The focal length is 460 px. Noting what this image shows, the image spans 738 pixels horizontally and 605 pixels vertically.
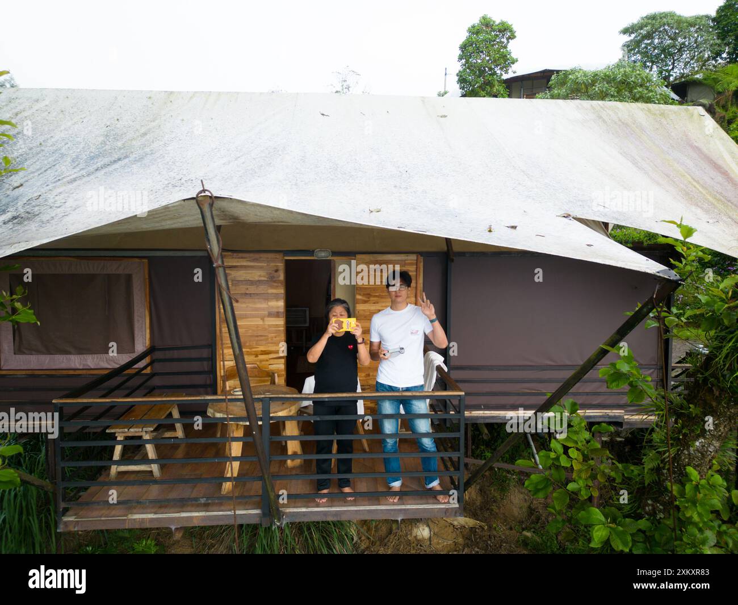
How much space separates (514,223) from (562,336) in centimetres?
333

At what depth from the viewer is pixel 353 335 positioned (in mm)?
3627

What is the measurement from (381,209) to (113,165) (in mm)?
2189

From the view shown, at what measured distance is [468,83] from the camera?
19.5 meters

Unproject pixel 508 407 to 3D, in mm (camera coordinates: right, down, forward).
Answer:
(1693, 1264, 5590)

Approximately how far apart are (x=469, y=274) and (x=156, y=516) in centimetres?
403

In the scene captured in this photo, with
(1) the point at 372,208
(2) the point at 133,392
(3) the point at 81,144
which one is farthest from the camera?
(2) the point at 133,392

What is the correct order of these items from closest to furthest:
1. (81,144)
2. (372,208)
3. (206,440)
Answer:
1. (372,208)
2. (206,440)
3. (81,144)

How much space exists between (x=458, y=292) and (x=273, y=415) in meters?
2.92

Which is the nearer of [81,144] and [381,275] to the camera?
[81,144]

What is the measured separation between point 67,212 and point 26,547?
139 inches

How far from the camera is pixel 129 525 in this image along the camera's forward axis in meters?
3.44

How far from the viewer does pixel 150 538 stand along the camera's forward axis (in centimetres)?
520

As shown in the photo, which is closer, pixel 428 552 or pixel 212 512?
pixel 212 512

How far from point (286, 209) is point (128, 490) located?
293cm

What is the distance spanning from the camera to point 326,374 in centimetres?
357

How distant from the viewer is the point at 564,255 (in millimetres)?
2551

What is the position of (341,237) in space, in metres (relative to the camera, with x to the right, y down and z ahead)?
(-0.33, -0.77, 5.46)

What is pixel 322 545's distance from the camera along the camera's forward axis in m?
4.69

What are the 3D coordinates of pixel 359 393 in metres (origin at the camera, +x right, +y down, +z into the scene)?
(-0.07, 0.67, 3.39)

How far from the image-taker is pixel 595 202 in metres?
3.50

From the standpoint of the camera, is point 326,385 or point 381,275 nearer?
point 326,385

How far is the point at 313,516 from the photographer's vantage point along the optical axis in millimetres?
3523
